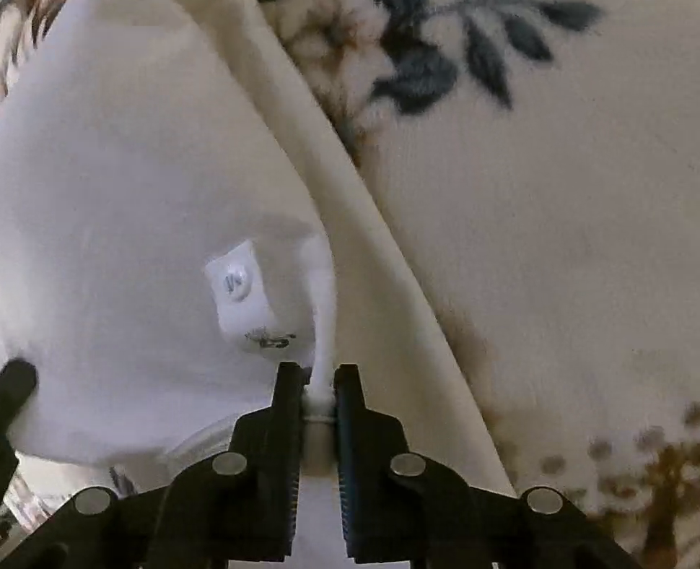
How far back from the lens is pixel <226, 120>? 13.5cm
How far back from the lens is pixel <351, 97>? 13.9cm
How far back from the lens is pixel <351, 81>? 13.8cm
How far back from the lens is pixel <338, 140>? 15.0cm
